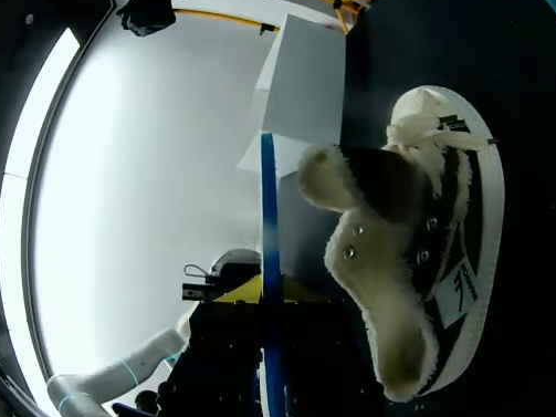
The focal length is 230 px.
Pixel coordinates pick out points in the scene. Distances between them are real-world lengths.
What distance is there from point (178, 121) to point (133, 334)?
5.263 feet

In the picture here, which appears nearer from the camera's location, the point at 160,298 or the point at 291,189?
the point at 291,189

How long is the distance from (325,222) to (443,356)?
1.018 ft

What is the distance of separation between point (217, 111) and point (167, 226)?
84.0cm

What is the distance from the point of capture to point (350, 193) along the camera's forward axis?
102 mm

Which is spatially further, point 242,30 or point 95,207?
point 242,30

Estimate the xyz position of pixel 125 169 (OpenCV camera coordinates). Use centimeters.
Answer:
(-102.7, -24.8, 132.0)

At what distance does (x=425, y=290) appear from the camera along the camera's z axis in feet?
0.322

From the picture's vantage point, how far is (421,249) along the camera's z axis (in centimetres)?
10.1

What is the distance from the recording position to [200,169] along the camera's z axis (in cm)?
145.2

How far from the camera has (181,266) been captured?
1434 mm

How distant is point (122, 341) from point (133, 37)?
242.9cm

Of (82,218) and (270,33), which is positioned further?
(270,33)

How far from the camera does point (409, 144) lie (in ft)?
0.413

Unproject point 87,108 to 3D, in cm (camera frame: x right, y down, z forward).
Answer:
(-142.4, -72.1, 119.5)

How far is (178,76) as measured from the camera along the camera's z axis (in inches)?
53.92

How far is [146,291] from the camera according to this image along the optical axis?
1365 millimetres
